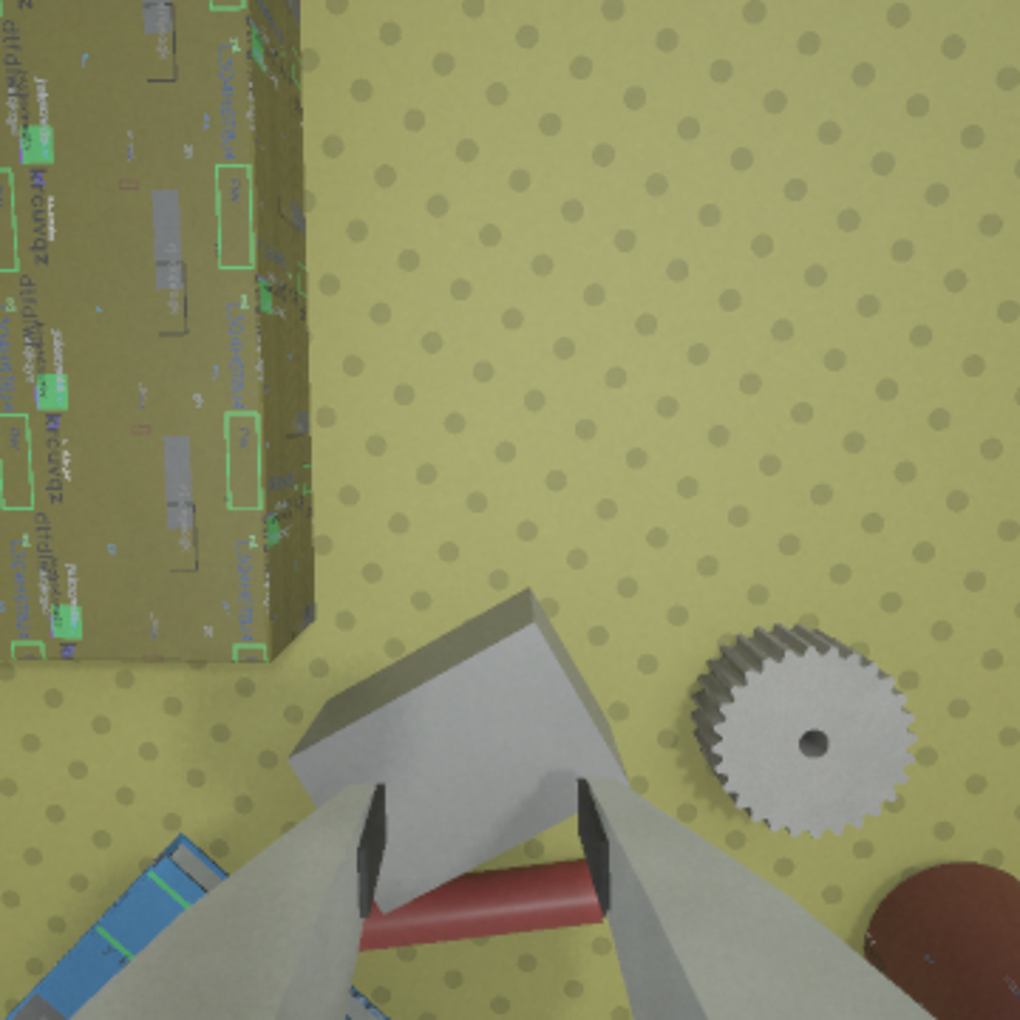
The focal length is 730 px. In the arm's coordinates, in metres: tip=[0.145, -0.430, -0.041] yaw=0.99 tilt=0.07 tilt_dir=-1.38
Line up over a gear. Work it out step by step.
Gear: at (789, 704)
Spot straight below the gripper: (485, 761)
Offset right in the image: about 0.078 m
Offset up in the image: about 0.006 m
Image right, in the arm's axes = (cos(yaw), sin(yaw)) = (cos(0.99), sin(0.99)) = (0.549, 0.836)
Image up, in the arm's axes = (-sin(yaw), cos(yaw)) = (-0.836, 0.549)
Move = offset right * image right + offset up * image up = 0.078 * (0.549, 0.836) + 0.006 * (-0.836, 0.549) = (0.038, 0.069) m
Goal = tip + move = (0.145, -0.430) + (0.038, 0.069) = (0.183, -0.361) m
Length of the move = sqrt(0.038^2 + 0.069^2) = 0.079 m
Lined up before moving (within 0.02 m)? 0.079 >= 0.02, so no
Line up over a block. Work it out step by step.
Block: at (463, 746)
Spot straight below the gripper: (485, 761)
Offset right in the image: about -0.005 m
Offset up in the image: about 0.004 m
Image right, in the arm's axes = (cos(yaw), sin(yaw)) = (cos(0.99), sin(0.99)) = (0.549, 0.836)
Image up, in the arm's axes = (-sin(yaw), cos(yaw)) = (-0.836, 0.549)
Move = offset right * image right + offset up * image up = -0.005 * (0.549, 0.836) + 0.004 * (-0.836, 0.549) = (-0.006, -0.002) m
Goal = tip + move = (0.145, -0.430) + (-0.006, -0.002) = (0.139, -0.432) m
Length of the move = sqrt((-0.006)^2 + (-0.002)^2) = 0.006 m
Lined up before moving (within 0.02 m)? 0.006 < 0.02, so yes
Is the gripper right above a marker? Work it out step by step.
Marker: at (488, 908)
Spot straight below the gripper: (485, 761)
Offset right in the image: about -0.001 m
Offset up in the image: about -0.055 m
Image right, in the arm's axes = (cos(yaw), sin(yaw)) = (cos(0.99), sin(0.99)) = (0.549, 0.836)
Image up, in the arm's axes = (-sin(yaw), cos(yaw)) = (-0.836, 0.549)
Move = offset right * image right + offset up * image up = -0.001 * (0.549, 0.836) + (-0.055) * (-0.836, 0.549) = (0.045, -0.031) m
Goal = tip + move = (0.145, -0.430) + (0.045, -0.031) = (0.190, -0.461) m
Length of the move = sqrt(0.045^2 + (-0.031)^2) = 0.055 m
Lined up (within 0.02 m)? 0.055 >= 0.02, so no
